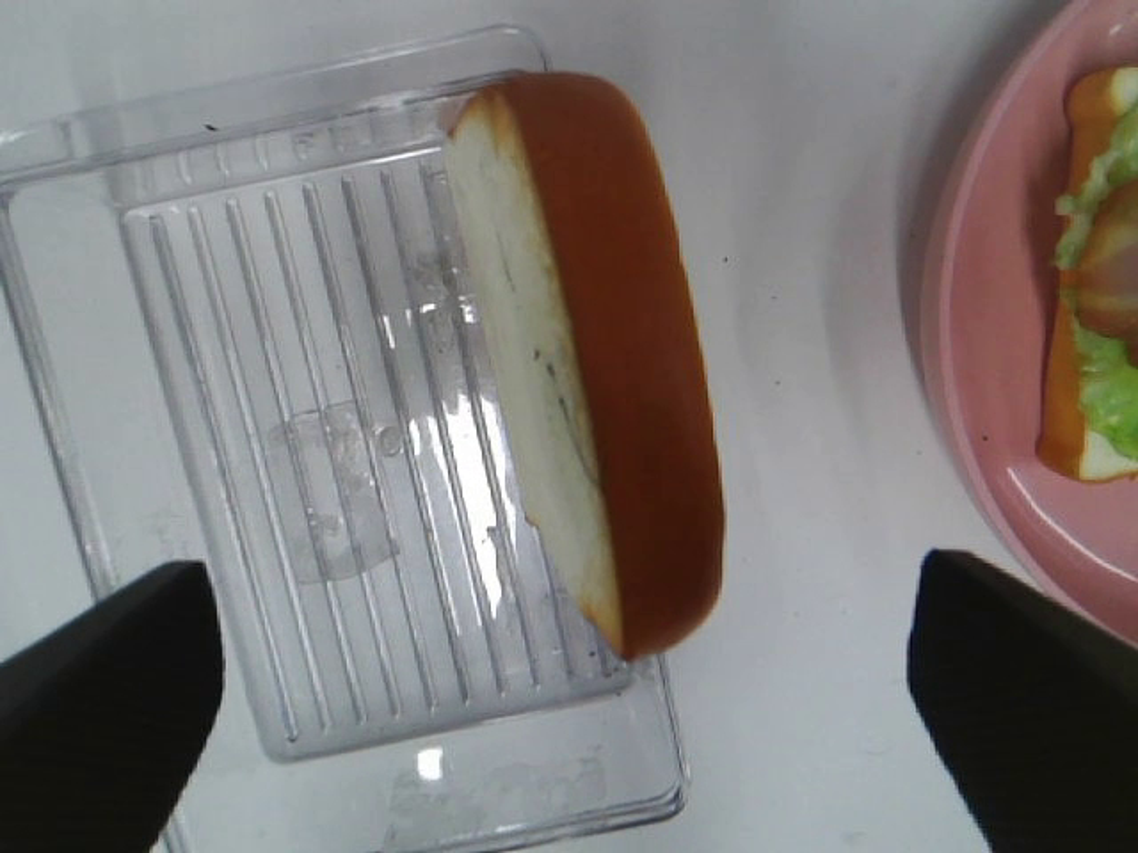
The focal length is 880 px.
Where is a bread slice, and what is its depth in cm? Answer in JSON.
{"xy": [582, 297], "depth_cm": 12.0}
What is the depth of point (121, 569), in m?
0.267
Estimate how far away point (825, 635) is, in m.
0.275
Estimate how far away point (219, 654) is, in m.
0.121
